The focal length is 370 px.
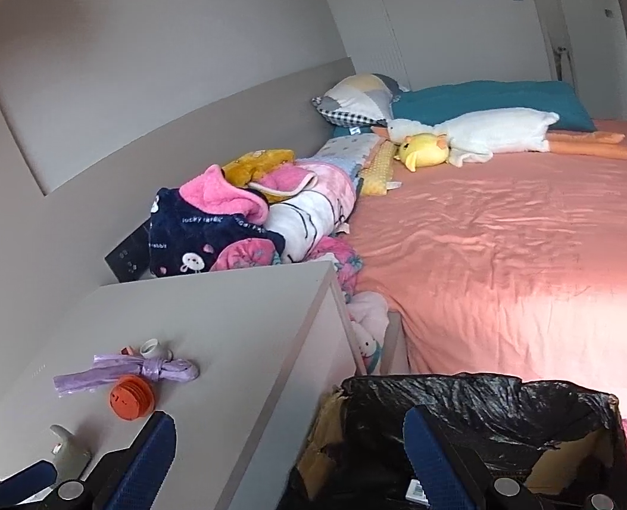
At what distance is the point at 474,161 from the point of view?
4.365ft

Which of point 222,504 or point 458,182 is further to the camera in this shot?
point 458,182

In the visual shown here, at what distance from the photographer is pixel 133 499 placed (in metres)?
0.067

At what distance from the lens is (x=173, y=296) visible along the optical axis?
494mm

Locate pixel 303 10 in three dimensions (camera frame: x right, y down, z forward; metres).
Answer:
(-0.032, -1.507, 1.871)

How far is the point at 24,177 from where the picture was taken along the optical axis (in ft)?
1.656

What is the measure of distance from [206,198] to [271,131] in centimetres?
76.9

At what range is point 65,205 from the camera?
1.931ft

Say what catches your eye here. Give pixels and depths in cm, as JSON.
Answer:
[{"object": "bin", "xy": [468, 396], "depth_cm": 33.7}]

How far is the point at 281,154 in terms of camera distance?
1.020 m

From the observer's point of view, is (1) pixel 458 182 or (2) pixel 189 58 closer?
(2) pixel 189 58

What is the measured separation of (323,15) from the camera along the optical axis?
7.119ft

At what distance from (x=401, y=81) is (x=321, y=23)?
0.796m

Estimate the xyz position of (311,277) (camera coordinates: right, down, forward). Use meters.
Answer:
(-0.002, 0.026, 0.424)

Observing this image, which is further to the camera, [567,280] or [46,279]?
[567,280]

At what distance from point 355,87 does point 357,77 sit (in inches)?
6.27

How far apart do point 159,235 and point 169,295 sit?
9.98 inches

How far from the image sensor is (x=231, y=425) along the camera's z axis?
27.2 centimetres
